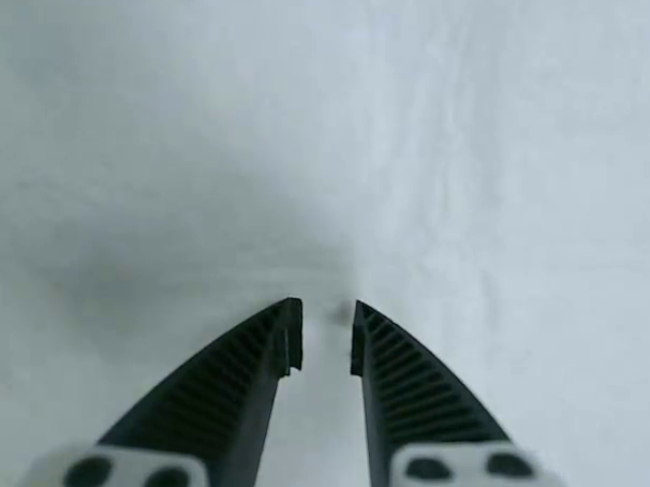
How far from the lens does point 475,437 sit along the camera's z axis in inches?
3.19

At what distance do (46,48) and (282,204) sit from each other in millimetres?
65

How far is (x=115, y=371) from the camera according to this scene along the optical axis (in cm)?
13.9

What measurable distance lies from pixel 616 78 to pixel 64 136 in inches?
5.15

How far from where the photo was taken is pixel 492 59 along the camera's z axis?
0.110 meters

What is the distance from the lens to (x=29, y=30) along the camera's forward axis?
112 millimetres

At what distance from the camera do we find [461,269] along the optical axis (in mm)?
125

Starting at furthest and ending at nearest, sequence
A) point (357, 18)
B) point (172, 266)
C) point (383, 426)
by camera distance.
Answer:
point (172, 266) > point (357, 18) > point (383, 426)

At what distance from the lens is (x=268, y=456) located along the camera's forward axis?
14.6 cm

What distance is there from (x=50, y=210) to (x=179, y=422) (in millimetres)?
72

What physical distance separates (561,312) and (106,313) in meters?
0.123

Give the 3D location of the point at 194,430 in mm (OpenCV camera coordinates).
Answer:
(-23, 33, 84)

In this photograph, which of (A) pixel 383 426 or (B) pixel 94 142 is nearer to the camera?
(A) pixel 383 426

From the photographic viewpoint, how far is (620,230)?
0.120 meters

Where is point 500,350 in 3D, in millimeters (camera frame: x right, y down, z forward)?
(48, 29, 132)

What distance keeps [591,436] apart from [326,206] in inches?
4.01

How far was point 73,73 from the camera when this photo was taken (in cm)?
11.5

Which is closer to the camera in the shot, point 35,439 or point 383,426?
point 383,426

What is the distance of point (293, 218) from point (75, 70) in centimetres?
6.1

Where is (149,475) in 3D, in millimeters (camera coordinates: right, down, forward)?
(-25, 33, 69)

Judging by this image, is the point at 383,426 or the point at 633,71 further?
the point at 633,71

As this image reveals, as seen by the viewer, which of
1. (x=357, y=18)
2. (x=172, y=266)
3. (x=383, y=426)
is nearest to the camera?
(x=383, y=426)

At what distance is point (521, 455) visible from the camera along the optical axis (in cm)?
7.2
